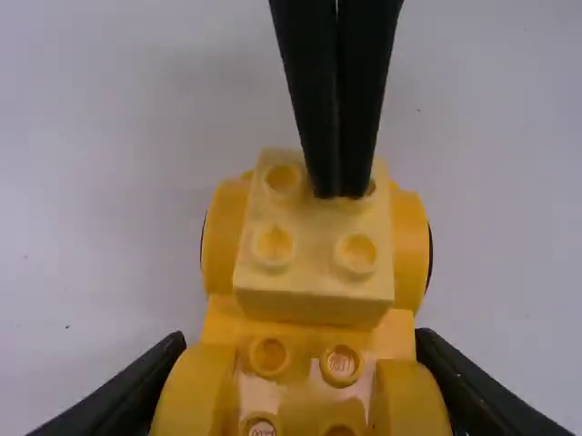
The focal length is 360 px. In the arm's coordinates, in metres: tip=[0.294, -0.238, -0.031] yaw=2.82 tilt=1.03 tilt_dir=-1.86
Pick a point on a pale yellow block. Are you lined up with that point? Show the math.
Pale yellow block: pixel (314, 289)
Spot straight below the gripper: (300, 350)
Error right in the image: about 0.005 m
Error up in the image: about 0.004 m
Image right, in the arm's axes = (cos(yaw), sin(yaw)) = (cos(2.82), sin(2.82)) = (-0.949, 0.316)
Image up, in the arm's axes = (-sin(yaw), cos(yaw)) = (-0.316, -0.949)
Move = error right * image right + error up * image up = 0.005 * (-0.949, 0.316) + 0.004 * (-0.316, -0.949) = (-0.006, -0.002) m
Target = tip + move = (0.294, -0.238) + (-0.006, -0.002) = (0.288, -0.240) m
Length of the move = sqrt((-0.006)^2 + (-0.002)^2) = 0.006 m
Lined up (within 0.02 m)? 0.006 < 0.02, so yes
